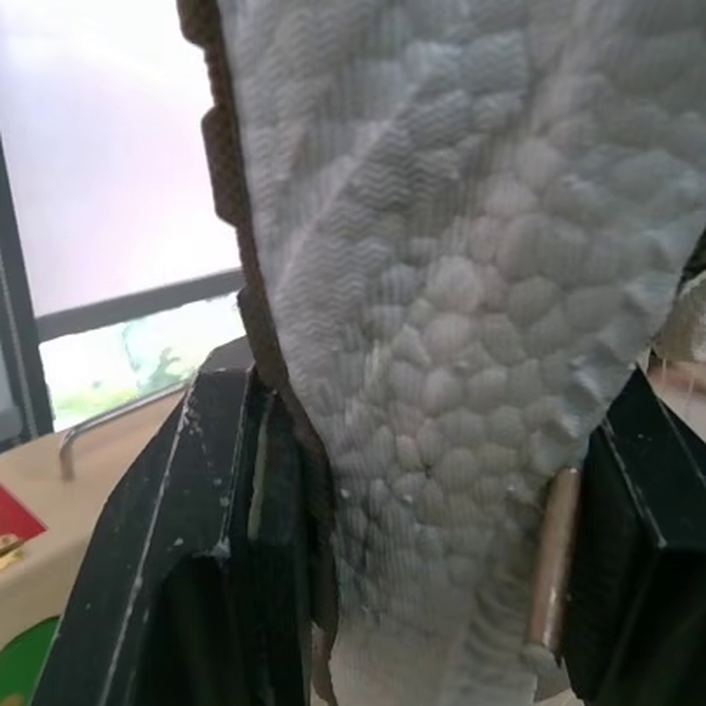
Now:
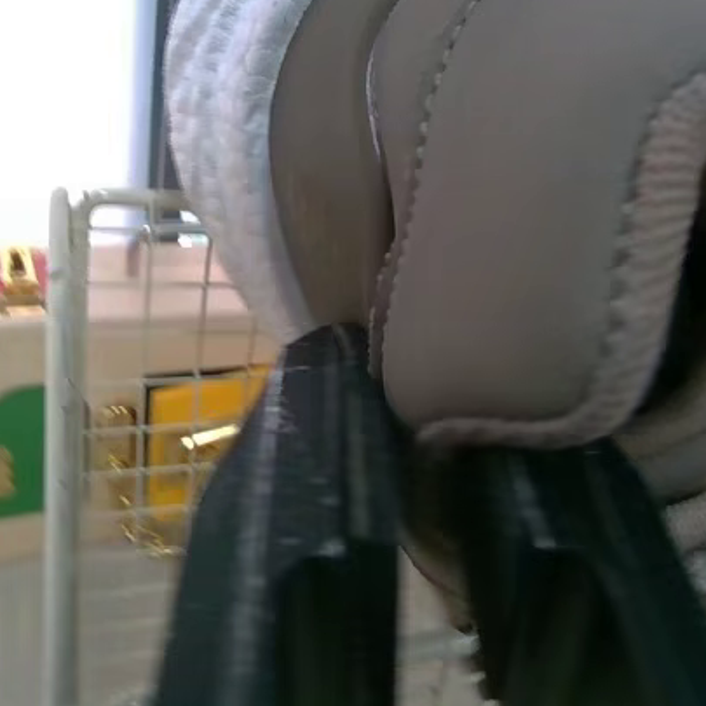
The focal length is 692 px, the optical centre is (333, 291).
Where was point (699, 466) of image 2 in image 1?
out of view
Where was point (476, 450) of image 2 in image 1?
on the gripper
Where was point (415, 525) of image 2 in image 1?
on the gripper
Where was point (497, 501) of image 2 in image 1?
on the gripper
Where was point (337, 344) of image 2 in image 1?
on the gripper
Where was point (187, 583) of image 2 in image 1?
on the gripper
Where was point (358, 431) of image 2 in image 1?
on the gripper
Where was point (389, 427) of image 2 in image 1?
on the gripper
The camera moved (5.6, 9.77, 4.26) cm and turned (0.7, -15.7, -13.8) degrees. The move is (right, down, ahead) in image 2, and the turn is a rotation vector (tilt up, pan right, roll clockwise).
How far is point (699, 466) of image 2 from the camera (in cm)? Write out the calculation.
Same point in image 1: out of view, so can't triangulate
Depth by eye ≈ 7.6 cm
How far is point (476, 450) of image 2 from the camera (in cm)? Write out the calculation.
Same point in image 1: it moves with the camera, so can't triangulate
Depth by eye ≈ 6.3 cm
